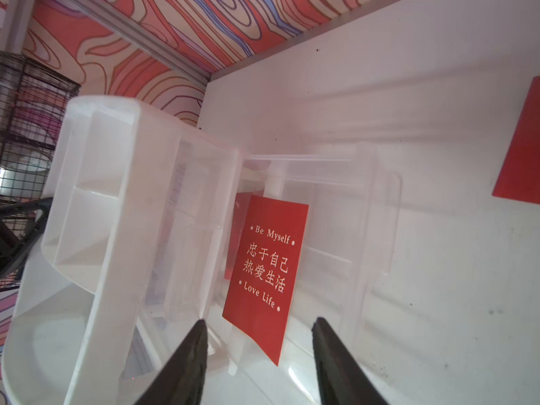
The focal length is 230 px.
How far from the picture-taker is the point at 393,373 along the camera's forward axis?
22.0 cm

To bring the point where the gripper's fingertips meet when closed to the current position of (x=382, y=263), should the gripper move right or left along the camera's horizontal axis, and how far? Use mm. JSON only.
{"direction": "right", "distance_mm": 121}

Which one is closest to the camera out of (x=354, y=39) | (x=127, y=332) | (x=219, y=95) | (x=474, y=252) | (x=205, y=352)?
(x=205, y=352)

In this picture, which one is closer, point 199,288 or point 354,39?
point 199,288

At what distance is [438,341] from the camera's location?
0.202 metres

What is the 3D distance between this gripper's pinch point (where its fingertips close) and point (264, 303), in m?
0.152

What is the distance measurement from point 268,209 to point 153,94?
1.783 feet

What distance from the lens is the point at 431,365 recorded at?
20.2 centimetres

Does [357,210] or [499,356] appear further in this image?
[357,210]

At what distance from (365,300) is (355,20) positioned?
354mm

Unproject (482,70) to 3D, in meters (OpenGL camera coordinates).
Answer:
(0.197, 0.115, -0.219)

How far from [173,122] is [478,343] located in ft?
0.957

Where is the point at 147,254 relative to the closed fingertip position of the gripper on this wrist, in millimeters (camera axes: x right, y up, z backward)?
(-90, 14, -73)

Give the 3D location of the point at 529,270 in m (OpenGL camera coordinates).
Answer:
(0.192, -0.047, -0.176)

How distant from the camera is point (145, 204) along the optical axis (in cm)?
16.5

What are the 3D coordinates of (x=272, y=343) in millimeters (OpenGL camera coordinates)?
(2, -129, -223)

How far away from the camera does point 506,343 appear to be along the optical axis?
0.177 m

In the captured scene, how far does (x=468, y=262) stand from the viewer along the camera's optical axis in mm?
199

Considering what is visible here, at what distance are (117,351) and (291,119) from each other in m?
0.351

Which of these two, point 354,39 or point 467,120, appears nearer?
point 467,120

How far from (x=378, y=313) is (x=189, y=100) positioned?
0.681m

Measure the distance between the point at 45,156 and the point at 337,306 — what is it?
0.544 m

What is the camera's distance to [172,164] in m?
0.177

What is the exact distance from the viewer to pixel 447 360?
0.196 m

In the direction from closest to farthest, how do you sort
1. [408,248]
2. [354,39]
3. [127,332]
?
[127,332] → [408,248] → [354,39]

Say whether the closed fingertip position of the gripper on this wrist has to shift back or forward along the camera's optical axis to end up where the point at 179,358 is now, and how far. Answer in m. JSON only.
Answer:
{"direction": "back", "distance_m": 0.027}

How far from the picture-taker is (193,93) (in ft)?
2.209
